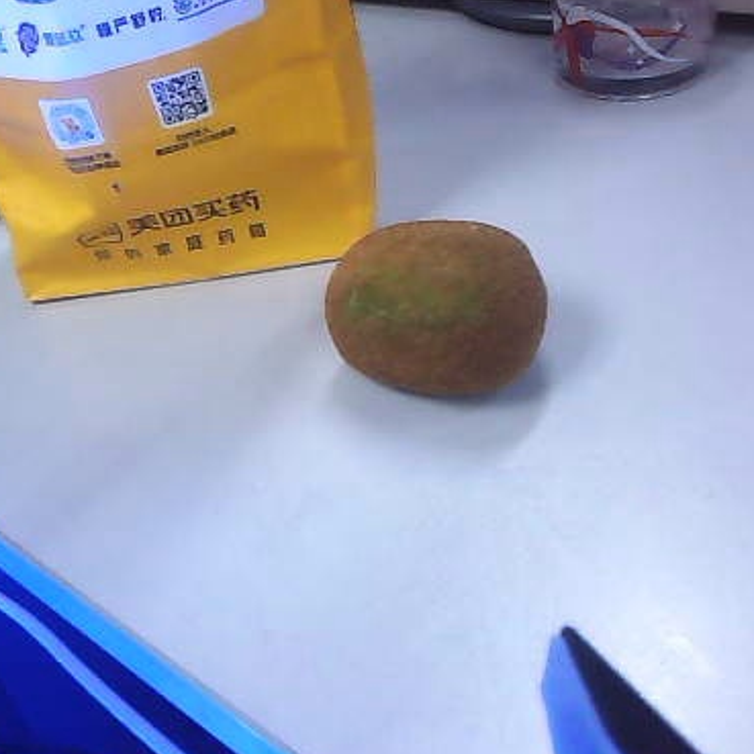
**Would the gripper have to move left or right to meet the kiwifruit?**
Right.

**To grab the bag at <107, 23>, do I steer left or right?**
Left.

**How far forward until the jaws are level with the bag?**
242mm.

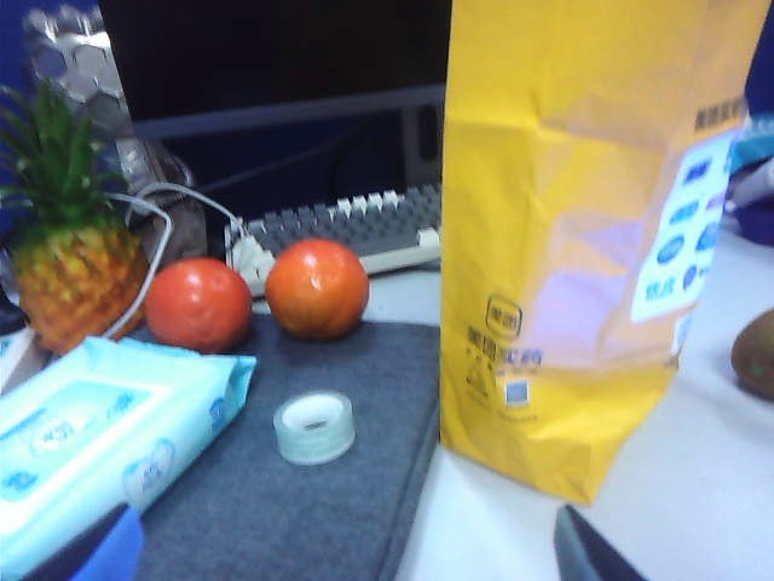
**Would the gripper have to move left or right to meet the bag at <581, 230>?**
Right.

**How far forward until the jaws are level with the bag at <581, 230>?**
149mm.

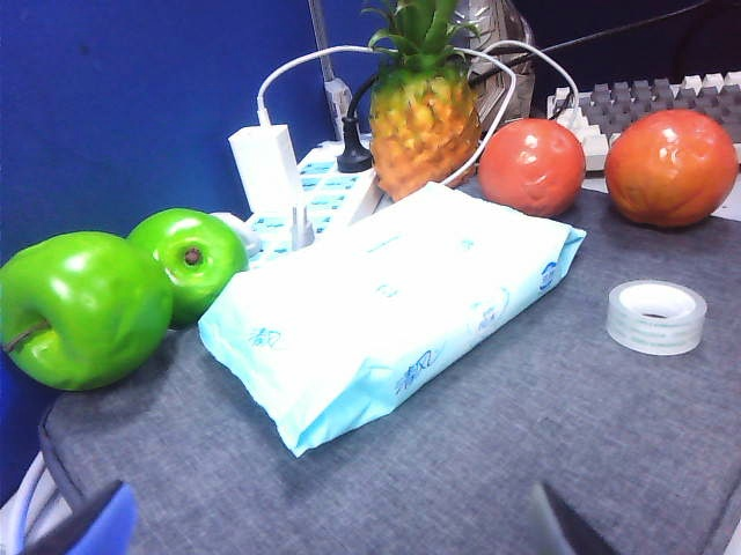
**Would the gripper have to move left or right to meet the tissue pack?**
Right.

**How far forward until the jaws are level with the tissue pack?**
162mm.

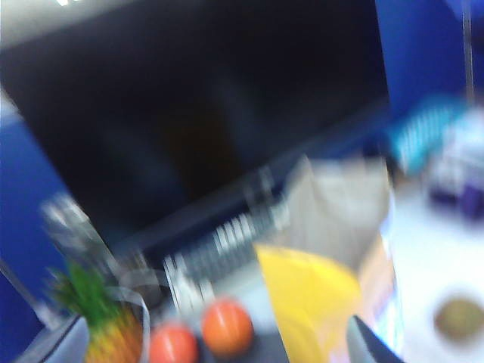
**Would the gripper have to move left or right to meet the bag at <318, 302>?**
Right.

**How far forward until the jaws are level with the bag?**
153mm.

